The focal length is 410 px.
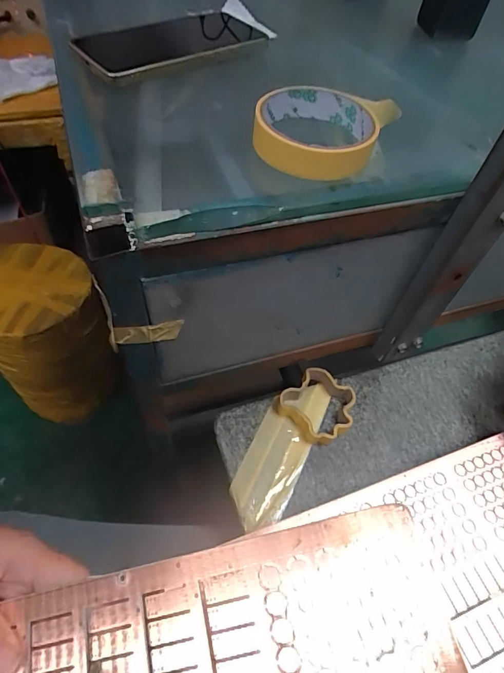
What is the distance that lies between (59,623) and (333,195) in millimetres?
285

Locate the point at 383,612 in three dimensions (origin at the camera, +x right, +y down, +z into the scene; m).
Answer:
(0.061, 0.128, 0.189)

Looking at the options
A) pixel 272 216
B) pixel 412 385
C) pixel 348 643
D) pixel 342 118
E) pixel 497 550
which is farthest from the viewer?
pixel 412 385

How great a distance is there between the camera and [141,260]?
23.9cm

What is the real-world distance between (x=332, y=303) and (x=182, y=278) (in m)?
0.146

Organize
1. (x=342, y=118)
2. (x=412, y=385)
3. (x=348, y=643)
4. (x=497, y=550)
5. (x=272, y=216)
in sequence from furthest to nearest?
(x=412, y=385)
(x=497, y=550)
(x=342, y=118)
(x=272, y=216)
(x=348, y=643)

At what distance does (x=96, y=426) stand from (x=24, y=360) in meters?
0.273

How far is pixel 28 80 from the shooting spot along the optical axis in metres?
0.670

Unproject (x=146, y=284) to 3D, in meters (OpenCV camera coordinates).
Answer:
(-0.067, -0.032, 0.255)

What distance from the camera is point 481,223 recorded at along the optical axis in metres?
0.291

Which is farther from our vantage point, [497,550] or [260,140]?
[497,550]

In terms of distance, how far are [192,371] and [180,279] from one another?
118 millimetres

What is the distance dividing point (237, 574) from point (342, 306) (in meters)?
0.231

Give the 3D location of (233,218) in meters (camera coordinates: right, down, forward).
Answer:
(-0.011, -0.070, 0.242)

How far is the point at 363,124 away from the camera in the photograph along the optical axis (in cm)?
29.7

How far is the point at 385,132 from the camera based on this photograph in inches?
19.39

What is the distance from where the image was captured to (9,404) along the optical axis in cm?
93.9

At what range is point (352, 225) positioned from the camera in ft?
0.901

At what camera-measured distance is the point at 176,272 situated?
0.256m

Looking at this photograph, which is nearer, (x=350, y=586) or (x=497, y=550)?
(x=350, y=586)

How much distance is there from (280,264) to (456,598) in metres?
0.298

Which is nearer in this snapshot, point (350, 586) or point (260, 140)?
point (350, 586)

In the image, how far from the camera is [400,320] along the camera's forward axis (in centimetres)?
38.9
